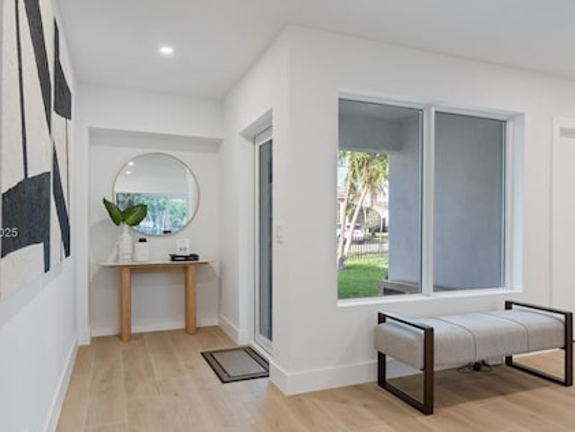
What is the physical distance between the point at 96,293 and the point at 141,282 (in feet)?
1.55

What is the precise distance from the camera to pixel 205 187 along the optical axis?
4.91 meters

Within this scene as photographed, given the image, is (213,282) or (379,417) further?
(213,282)

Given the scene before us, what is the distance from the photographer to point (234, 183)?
170 inches

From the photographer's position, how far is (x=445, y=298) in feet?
11.3

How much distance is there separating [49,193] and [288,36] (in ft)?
6.23

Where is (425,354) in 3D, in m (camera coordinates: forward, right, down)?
(2.62, 0.87, 0.88)

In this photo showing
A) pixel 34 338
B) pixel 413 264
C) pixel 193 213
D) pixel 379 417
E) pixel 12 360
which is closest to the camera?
pixel 12 360

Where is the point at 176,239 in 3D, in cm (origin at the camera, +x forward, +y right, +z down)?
(475, -127, 28)

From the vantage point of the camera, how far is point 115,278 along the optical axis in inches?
177

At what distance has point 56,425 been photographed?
234 cm

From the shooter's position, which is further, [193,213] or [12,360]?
[193,213]

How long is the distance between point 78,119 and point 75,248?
1.26 metres

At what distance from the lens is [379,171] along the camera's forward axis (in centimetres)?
355

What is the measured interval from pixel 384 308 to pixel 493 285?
4.30ft

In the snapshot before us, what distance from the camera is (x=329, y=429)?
7.79 ft

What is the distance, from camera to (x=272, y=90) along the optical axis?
3260 millimetres

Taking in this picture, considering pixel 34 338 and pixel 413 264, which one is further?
pixel 413 264

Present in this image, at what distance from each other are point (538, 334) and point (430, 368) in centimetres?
104

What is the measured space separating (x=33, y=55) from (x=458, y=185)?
11.0 feet

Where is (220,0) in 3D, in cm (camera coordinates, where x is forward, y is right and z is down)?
(272, -43, -137)

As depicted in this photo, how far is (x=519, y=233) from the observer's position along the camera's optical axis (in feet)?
12.5

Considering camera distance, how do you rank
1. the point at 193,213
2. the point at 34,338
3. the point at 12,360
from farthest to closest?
the point at 193,213 → the point at 34,338 → the point at 12,360
